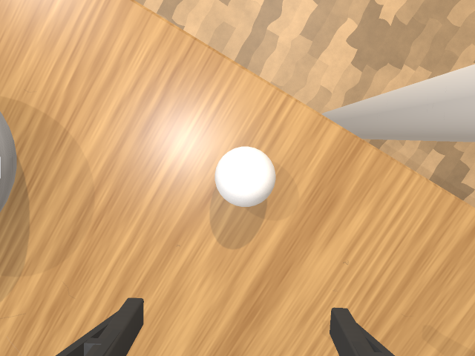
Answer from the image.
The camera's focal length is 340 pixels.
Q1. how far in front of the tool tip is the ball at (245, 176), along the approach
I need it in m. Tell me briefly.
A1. About 0.100 meters along the axis.

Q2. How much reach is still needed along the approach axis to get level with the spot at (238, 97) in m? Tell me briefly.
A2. Approximately 0.142 meters.

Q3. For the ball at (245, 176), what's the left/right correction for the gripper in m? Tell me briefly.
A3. About 0.003 meters right.

